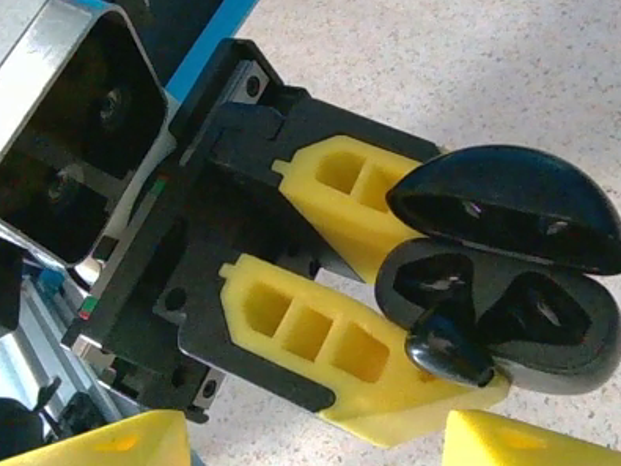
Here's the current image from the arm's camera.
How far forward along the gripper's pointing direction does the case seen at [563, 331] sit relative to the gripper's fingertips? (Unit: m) 0.024
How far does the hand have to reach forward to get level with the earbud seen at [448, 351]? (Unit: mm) 23
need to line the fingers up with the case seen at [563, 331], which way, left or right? right
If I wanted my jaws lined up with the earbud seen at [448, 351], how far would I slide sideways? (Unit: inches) right 1.0
